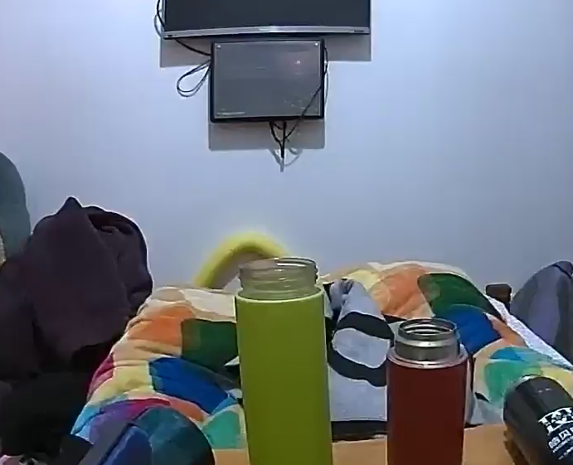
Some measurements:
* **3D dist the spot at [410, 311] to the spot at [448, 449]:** 27.4 inches.
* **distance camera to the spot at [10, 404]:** 30.0 inches.
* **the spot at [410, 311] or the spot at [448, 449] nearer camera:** The spot at [448, 449].
